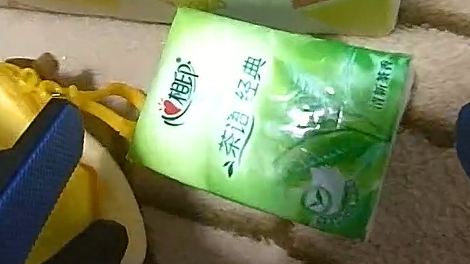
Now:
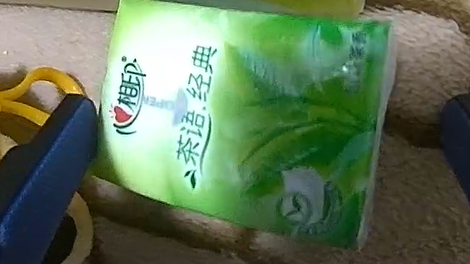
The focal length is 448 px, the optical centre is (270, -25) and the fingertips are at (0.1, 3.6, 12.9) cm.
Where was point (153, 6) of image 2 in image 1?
[208, 20]
